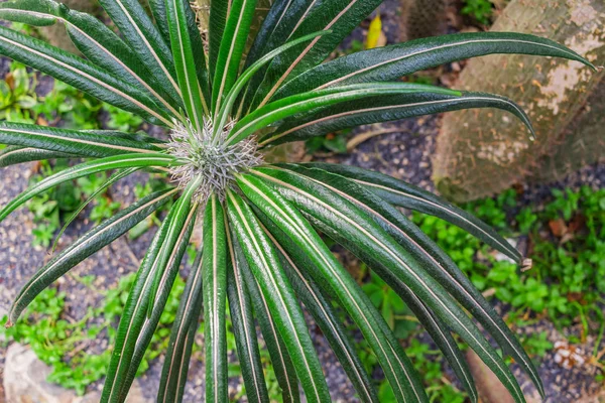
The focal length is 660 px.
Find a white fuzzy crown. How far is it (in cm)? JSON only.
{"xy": [210, 158], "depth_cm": 55.4}
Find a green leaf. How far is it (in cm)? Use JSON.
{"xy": [422, 59], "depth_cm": 55.4}
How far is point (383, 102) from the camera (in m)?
0.580
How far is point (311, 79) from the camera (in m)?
0.555
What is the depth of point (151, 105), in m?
0.589
